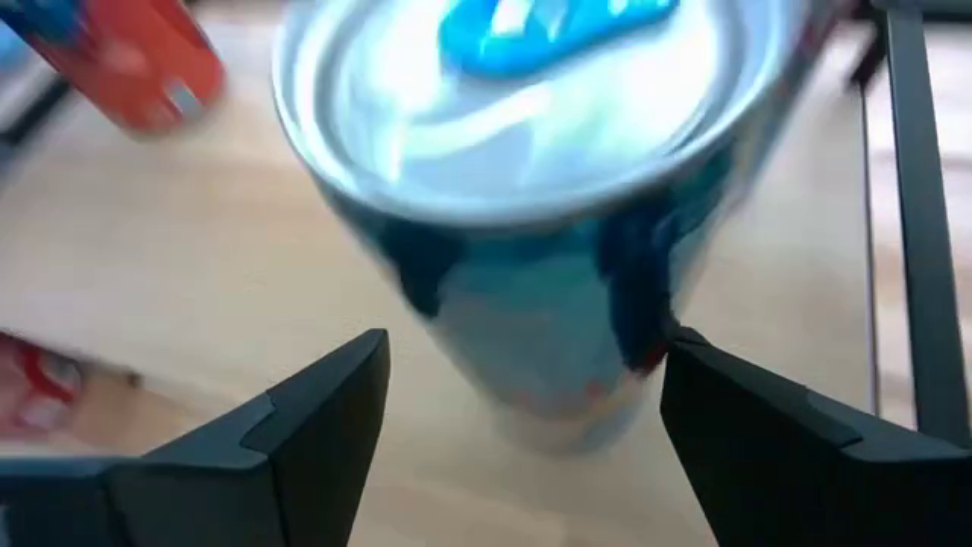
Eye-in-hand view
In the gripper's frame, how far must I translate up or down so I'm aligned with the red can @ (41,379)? Move 12.6 cm down.
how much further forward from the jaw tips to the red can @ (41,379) Roughly 18.7 cm ahead of the tips.
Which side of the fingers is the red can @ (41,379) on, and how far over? 30.8 cm left.
